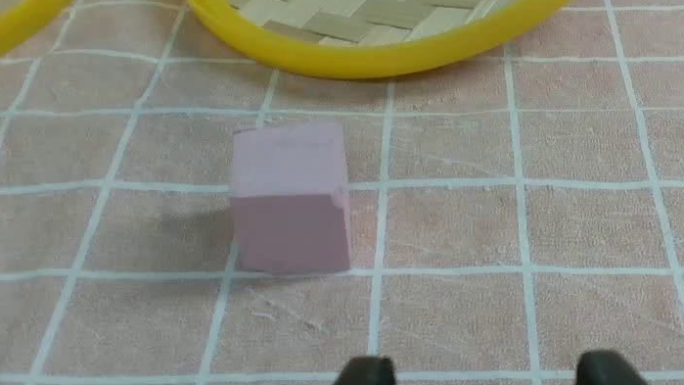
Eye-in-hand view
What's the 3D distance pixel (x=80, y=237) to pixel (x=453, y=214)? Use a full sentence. distance from pixel (x=80, y=237) to pixel (x=453, y=214) is roughly 12.7 cm
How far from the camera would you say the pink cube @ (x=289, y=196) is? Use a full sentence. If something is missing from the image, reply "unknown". The pink cube @ (x=289, y=196) is at a depth of 26.8 cm.
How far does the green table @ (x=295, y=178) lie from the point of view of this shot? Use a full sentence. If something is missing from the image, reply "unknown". unknown
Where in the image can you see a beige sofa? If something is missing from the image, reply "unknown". unknown
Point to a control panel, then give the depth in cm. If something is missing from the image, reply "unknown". unknown
